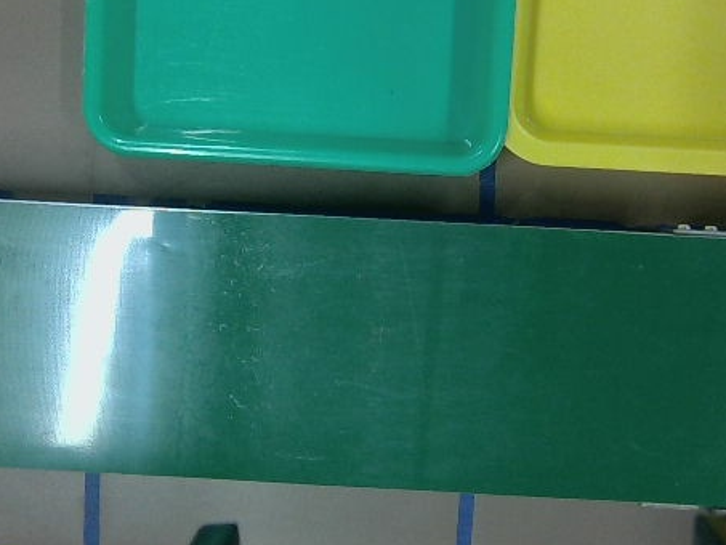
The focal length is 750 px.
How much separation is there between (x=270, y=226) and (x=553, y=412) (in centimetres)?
18.7

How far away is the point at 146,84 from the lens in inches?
18.51

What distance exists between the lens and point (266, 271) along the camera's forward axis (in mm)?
413

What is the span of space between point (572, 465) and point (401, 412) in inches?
3.93

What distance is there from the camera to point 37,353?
428 millimetres

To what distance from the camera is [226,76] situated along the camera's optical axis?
0.466 m

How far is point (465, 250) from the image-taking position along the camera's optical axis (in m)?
0.403

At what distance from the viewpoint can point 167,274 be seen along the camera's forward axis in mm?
418

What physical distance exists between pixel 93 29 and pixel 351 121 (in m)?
0.160

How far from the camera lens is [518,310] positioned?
404mm

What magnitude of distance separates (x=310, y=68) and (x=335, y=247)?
0.410 ft

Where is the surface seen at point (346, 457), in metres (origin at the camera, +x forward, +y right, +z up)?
(0.420, -0.009, -0.104)

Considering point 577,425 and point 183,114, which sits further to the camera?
point 183,114

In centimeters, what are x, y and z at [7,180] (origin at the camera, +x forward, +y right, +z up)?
(48.6, -22.5, 5.8)

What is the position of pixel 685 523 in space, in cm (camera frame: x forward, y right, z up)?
(47.5, 21.0, -16.4)

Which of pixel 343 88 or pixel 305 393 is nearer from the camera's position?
pixel 305 393

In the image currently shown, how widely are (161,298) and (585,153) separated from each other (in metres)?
0.256

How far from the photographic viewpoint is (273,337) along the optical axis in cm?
41.7

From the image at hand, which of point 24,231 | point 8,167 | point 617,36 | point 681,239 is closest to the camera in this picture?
point 681,239

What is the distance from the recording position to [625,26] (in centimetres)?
44.7

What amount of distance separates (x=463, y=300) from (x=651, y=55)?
0.197 metres

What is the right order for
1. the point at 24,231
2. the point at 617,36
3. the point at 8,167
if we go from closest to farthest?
the point at 24,231 → the point at 617,36 → the point at 8,167

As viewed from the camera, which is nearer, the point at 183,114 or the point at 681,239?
the point at 681,239
